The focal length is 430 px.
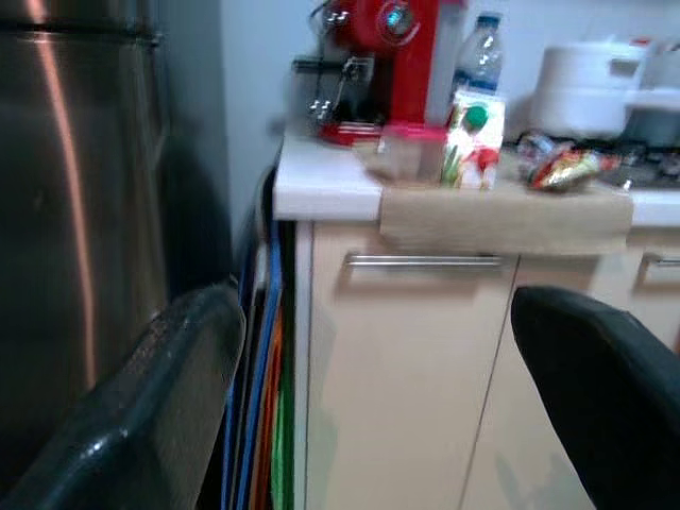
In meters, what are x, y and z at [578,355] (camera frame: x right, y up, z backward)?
(0.041, -0.017, -0.077)

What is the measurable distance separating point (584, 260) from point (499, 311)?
143mm

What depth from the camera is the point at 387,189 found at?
55.3 centimetres

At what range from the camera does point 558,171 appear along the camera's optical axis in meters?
0.567

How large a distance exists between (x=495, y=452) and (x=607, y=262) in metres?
0.388

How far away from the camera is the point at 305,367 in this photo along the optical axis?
2.143 ft

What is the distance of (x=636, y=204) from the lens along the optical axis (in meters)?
0.593

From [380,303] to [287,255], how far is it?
15.2 centimetres

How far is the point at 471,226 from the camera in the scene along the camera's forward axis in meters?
0.571

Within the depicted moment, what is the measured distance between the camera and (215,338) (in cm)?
8.3

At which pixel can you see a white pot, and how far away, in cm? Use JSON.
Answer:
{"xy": [583, 84], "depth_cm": 80.6}

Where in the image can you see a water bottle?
[476,62]

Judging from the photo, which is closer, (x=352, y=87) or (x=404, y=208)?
(x=404, y=208)

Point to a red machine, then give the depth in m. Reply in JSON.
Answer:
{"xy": [398, 57], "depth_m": 0.767}

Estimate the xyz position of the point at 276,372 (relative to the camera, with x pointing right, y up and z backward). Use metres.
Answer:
(-0.098, -0.159, -0.609)

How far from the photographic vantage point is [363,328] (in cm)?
64.1

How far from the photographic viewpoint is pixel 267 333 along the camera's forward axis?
1.693ft

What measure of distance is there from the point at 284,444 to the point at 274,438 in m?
0.076

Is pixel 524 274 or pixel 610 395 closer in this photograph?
pixel 610 395

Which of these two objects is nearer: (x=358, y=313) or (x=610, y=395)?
(x=610, y=395)
